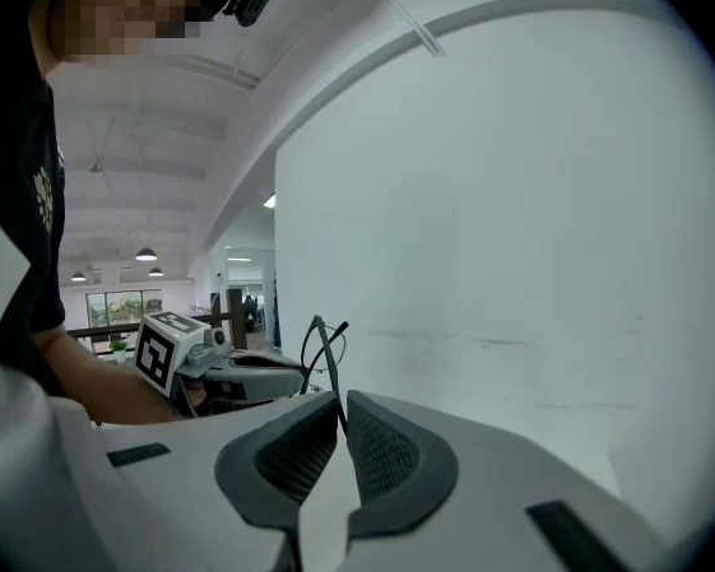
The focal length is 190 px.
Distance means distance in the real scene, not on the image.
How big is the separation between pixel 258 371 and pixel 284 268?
83.2 cm

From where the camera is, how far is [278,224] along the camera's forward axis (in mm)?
974

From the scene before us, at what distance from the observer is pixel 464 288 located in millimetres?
441

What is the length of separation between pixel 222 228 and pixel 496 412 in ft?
9.675

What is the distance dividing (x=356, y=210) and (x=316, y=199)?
238mm

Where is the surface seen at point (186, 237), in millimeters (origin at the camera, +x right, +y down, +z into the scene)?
(-4419, -1347, 3901)

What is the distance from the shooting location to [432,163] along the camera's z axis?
47.4 centimetres

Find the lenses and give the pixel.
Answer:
[319,344]

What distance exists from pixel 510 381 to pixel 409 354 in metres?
0.276

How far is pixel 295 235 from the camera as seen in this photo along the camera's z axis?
2.871 ft

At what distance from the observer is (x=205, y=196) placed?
8.095 feet

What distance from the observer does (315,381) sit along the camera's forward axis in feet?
2.674

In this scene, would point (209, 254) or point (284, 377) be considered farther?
point (209, 254)

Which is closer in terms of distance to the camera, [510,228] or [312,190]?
[510,228]

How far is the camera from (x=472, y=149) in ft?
1.323

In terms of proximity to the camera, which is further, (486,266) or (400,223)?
(400,223)

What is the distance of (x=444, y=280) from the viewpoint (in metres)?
0.475

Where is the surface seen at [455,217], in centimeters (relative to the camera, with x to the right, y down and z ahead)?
(24.7, -17.5, 44.9)
